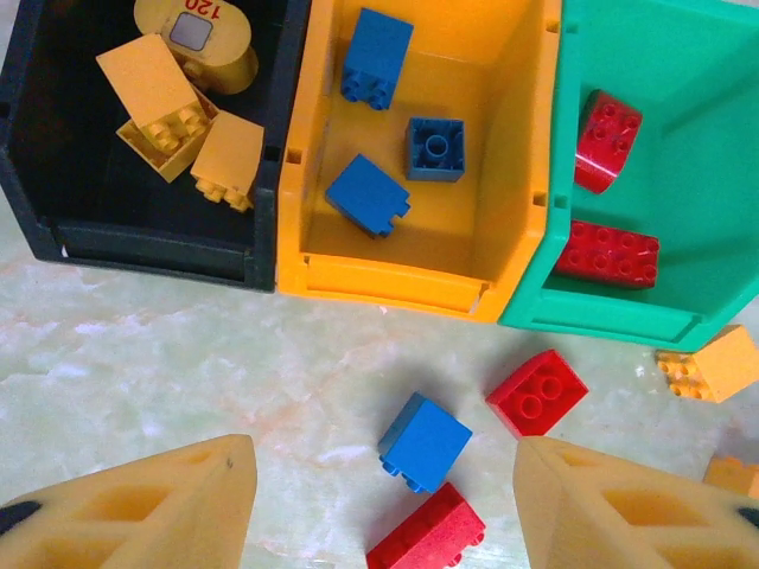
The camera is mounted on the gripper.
If the yellow brick near (712, 364) were shoved to the right across the picture, would it head toward the edge or the middle?
The edge

Relative to the red brick near (536, 392), which way, right or left in the camera view, is the gripper's sideways misalignment?
Left

Shifting the gripper to the camera's left: is that moving closer to the red brick near (536, 392)?
No

Suppose the yellow brick near (712, 364) gets packed so it sits right over the blue brick near (423, 442). In the photo, does the yellow brick near (712, 364) move left or right?
Left

